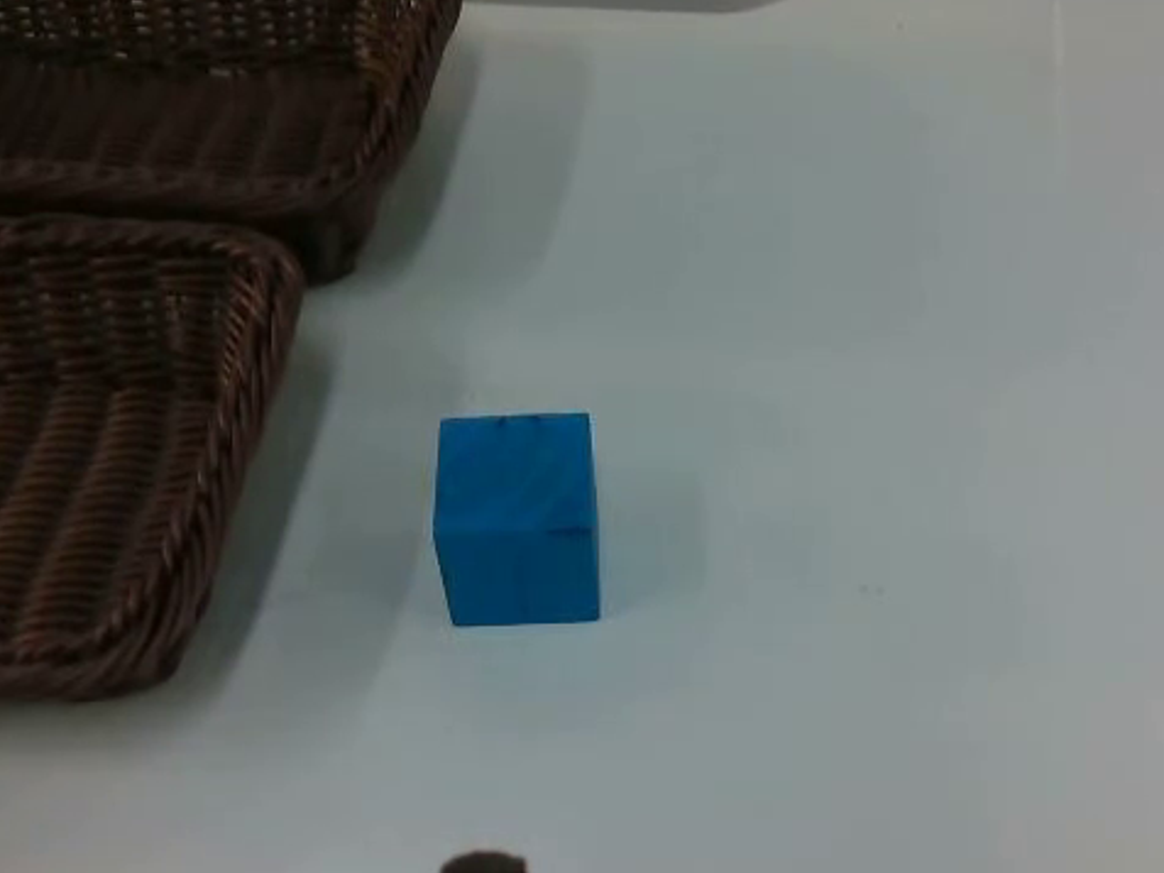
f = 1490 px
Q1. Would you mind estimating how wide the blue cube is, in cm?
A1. 4.9

